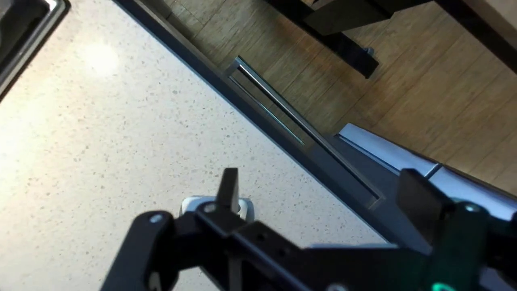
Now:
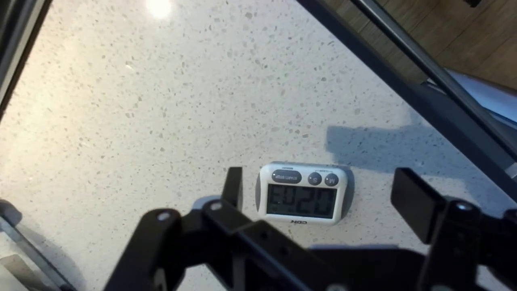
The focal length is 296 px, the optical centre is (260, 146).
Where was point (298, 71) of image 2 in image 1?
[210, 130]
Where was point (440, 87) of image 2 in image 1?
[317, 143]
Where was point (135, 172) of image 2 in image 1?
[76, 207]
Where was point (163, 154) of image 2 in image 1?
[103, 191]
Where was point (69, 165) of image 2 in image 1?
[15, 202]
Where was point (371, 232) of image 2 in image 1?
hidden
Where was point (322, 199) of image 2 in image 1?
hidden
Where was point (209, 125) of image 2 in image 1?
[143, 168]
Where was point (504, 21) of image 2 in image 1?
[391, 89]
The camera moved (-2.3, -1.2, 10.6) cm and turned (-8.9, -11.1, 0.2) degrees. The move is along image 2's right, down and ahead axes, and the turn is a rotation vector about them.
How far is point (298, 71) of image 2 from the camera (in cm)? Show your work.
Same point in image 1: (210, 130)
Lens distortion: small
With the camera's turn undone = (210, 130) rotated by (8.9, 11.1, -0.2) degrees = (267, 84)
Shift in x = 267 - 298 = -31 px
Pixels from centre = 267 - 260 = 7 px
Depth = (focal length × move right - pixels from centre × move ahead) / shift = (296 × (-2.3) - 7 × 10.6) / (-31) = (-680.8 - 74.2) / (-31) = -755 / (-31) = 24.4 cm
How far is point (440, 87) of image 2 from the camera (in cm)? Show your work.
Same point in image 1: (317, 143)
Lens distortion: small
With the camera's turn undone = (317, 143) rotated by (8.9, 11.1, -0.2) degrees = (381, 95)
Shift in x = 381 - 440 = -59 px
Pixels from centre = 381 - 260 = 121 px
Depth = (focal length × move right - pixels from centre × move ahead) / shift = (296 × (-2.3) - 121 × 10.6) / (-59) = (-680.8 - 1282.6) / (-59) = -1963.4 / (-59) = 33.3 cm
